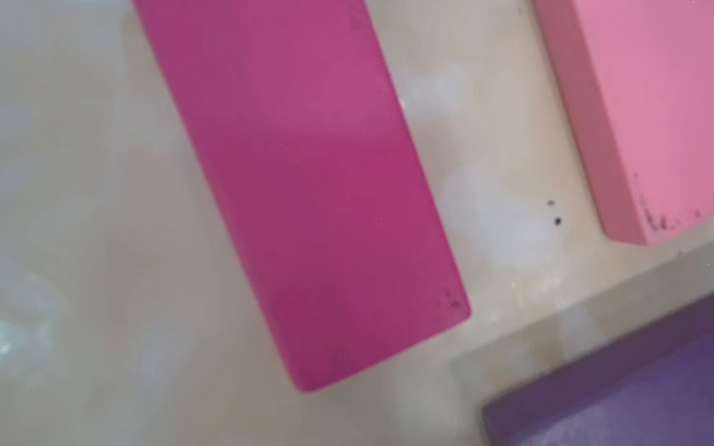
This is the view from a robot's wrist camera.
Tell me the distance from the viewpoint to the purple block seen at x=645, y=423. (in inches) It's about 3.0 in away.
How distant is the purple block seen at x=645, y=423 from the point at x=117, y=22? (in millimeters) Straight line: 103 mm.
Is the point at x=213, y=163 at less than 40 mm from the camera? no
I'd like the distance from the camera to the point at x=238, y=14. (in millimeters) Around 77 mm.
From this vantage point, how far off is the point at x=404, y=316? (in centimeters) Roughly 7.9 cm.
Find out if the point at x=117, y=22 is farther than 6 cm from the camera yes
